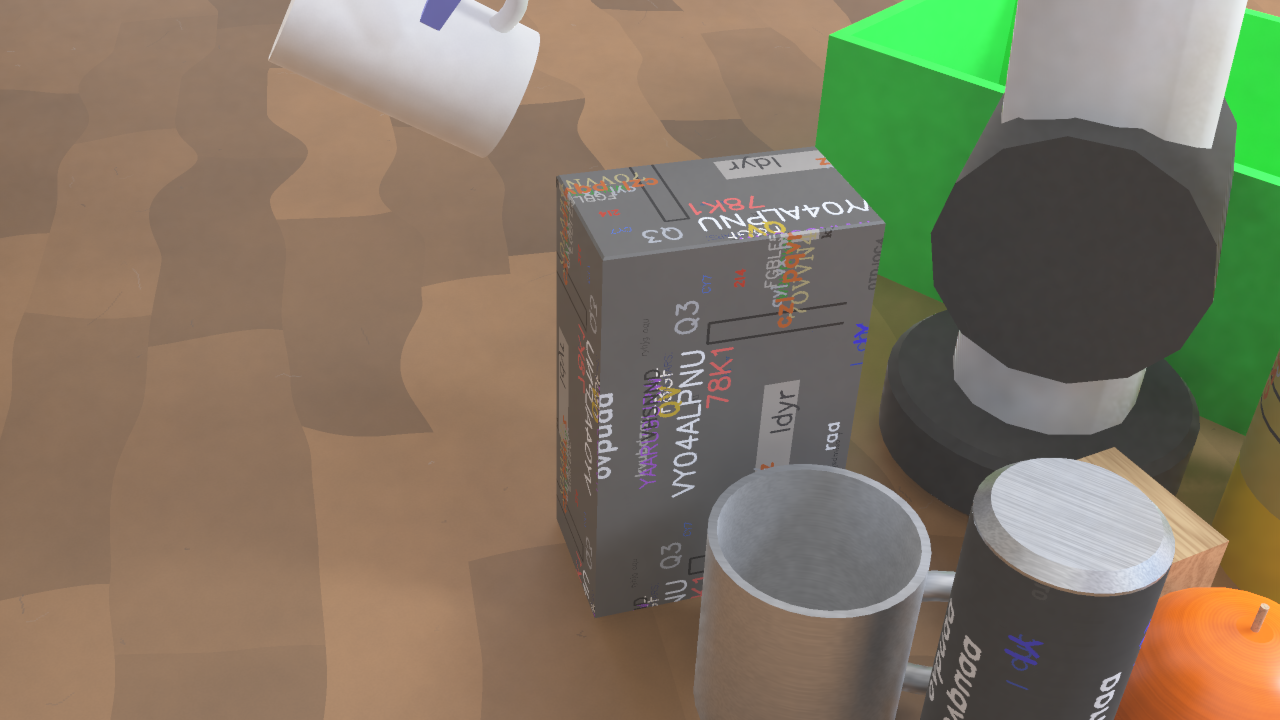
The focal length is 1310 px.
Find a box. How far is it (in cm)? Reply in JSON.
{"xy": [699, 351], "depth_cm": 43.6}
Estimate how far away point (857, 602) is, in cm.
47.5
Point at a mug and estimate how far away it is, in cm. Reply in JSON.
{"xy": [816, 565], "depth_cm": 47.6}
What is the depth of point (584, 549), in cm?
49.4
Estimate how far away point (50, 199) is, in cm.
73.9
